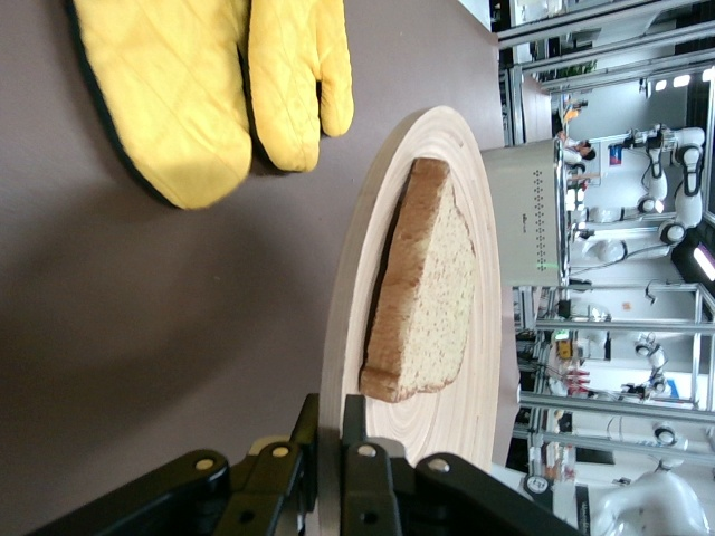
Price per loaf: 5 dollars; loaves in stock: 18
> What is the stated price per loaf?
5 dollars
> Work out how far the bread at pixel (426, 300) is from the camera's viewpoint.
20.6cm
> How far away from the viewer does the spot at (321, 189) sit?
37.6cm
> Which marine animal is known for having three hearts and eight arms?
The octopus
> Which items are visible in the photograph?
A slice of bread, a round wooden board, yellow oven mitts, a black gripper, a table, metal frames and white robot arms are visible.
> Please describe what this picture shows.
A black robotic gripper is at the edge of a round wooden board with a slice of bread on it, beside yellow oven mitts on a brown table, with robot arms in the background.
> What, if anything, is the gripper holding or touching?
The round wooden board
